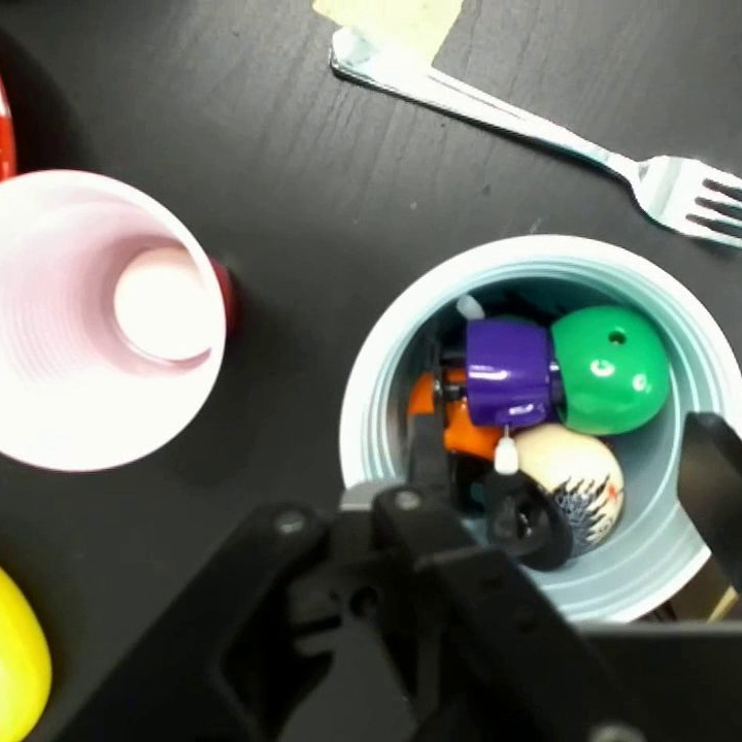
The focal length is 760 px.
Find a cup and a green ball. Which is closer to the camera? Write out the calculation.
Cup: at (75, 403), depth ≈ 23.0 cm
Green ball: at (611, 357), depth ≈ 18.5 cm
Comparison: 18.5 < 23.0
Closer: green ball
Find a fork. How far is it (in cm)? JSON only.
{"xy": [685, 192], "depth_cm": 28.6}
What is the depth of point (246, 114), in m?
0.29
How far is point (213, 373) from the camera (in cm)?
20.1
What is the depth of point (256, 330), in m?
0.30
